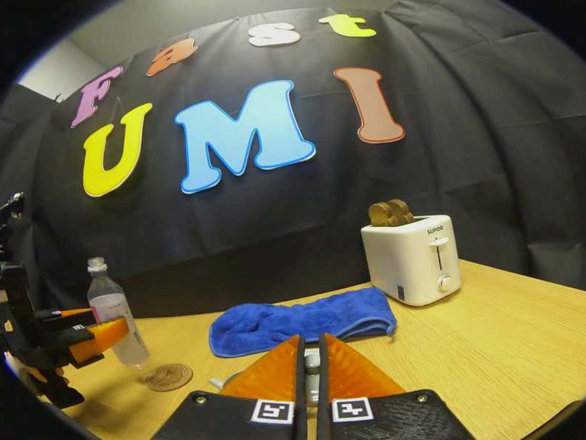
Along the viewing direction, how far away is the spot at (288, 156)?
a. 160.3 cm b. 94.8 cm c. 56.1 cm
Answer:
c
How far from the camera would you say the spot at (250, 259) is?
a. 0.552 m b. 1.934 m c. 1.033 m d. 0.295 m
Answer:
a
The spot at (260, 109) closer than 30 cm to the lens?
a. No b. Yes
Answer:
a
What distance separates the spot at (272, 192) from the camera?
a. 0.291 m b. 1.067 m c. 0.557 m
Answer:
c
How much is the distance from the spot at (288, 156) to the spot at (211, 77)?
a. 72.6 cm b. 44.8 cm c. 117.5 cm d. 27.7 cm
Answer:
b
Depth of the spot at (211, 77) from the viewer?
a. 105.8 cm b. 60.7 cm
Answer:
b
